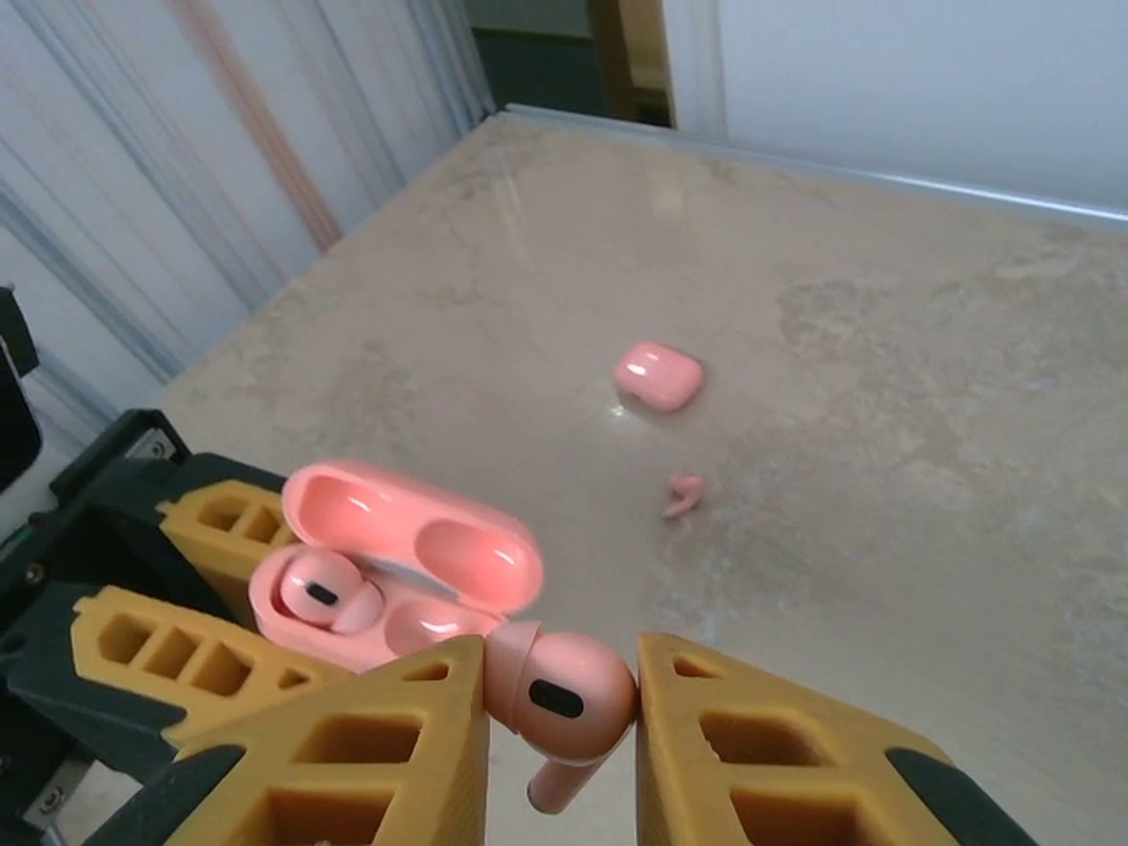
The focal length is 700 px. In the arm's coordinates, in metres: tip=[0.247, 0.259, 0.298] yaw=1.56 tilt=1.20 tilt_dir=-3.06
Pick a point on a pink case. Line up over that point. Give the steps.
Pink case: pixel (355, 510)
Spot straight below the gripper: (564, 669)
Gap right in the image ≈ -0.055 m
Gap up in the image ≈ 0.050 m
Image right, in the arm's axes = (cos(yaw), sin(yaw)) = (cos(1.56), sin(1.56)) = (0.011, 1.000)
Image up, in the arm's axes = (-sin(yaw), cos(yaw)) = (-1.000, 0.011)
Move = gap right × image right + gap up × image up = -0.055 × (0.011, 1.000) + 0.050 × (-1.000, 0.011) = (-0.051, -0.054) m
New position = tip + move = (0.247, 0.259) + (-0.051, -0.054) = (0.196, 0.205) m
Distance to move = √((-0.051)² + (-0.054)²) = 0.074 m
Lined up before the move (within 0.02 m)? 0.074 ≥ 0.02, so no
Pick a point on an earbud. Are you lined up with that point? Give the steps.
Earbud: pixel (561, 688)
Spot straight below the gripper: (564, 669)
Gap right in the image ≈ 0.002 m
Gap up in the image ≈ -0.006 m
Image right, in the arm's axes = (cos(yaw), sin(yaw)) = (cos(1.56), sin(1.56)) = (0.011, 1.000)
Image up, in the arm's axes = (-sin(yaw), cos(yaw)) = (-1.000, 0.011)
Move = gap right × image right + gap up × image up = 0.002 × (0.011, 1.000) + (-0.006) × (-1.000, 0.011) = (0.006, 0.002) m
New position = tip + move = (0.247, 0.259) + (0.006, 0.002) = (0.253, 0.261) m
Distance to move = √(0.006² + 0.002²) = 0.006 m
Lined up (within 0.02 m)? 0.006 < 0.02, so yes
